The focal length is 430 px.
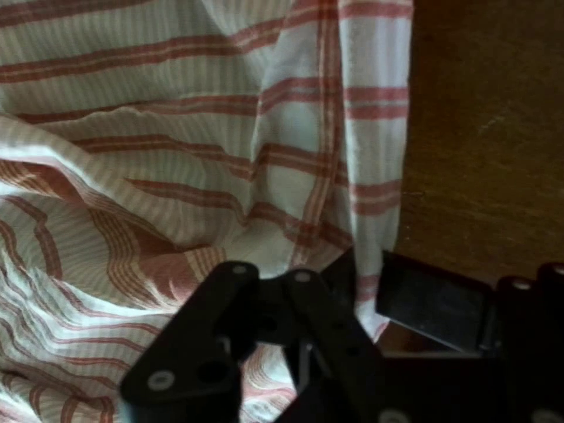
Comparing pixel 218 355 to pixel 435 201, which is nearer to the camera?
pixel 218 355

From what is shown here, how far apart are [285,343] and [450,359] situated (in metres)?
0.047

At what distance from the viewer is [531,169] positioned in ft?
0.711

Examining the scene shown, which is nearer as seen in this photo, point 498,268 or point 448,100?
point 448,100

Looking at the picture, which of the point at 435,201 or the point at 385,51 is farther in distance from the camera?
the point at 435,201

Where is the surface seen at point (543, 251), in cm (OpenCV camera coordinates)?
(14.3, 2.2, 23.5)

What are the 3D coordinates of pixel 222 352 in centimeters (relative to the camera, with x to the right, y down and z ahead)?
(-1.3, 3.1, 9.4)

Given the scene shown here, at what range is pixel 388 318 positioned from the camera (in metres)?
0.100

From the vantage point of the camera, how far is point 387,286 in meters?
0.137

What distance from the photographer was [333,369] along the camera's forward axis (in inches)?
3.42

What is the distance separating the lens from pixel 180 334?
0.099m

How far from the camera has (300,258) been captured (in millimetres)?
176

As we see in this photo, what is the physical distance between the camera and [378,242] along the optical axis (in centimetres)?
14.9

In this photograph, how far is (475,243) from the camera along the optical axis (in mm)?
241

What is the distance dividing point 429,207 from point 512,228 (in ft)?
0.149

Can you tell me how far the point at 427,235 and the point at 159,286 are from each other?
5.82 inches

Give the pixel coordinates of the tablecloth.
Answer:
[140, 64]
